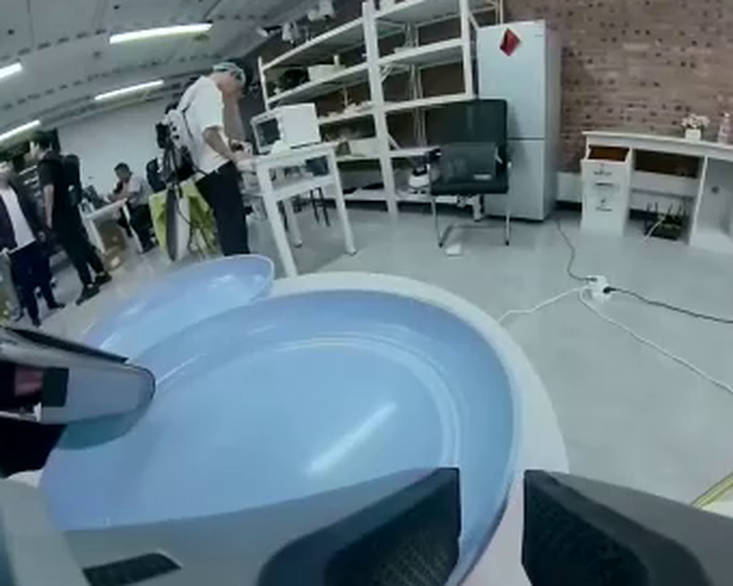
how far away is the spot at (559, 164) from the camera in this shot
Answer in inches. 92.7 inches
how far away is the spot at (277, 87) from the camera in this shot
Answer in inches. 154.6 inches
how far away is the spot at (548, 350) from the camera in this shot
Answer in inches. 41.5 inches
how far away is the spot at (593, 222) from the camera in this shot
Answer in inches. 76.1 inches
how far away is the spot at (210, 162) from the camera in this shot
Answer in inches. 70.7 inches
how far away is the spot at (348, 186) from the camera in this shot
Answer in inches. 165.3 inches
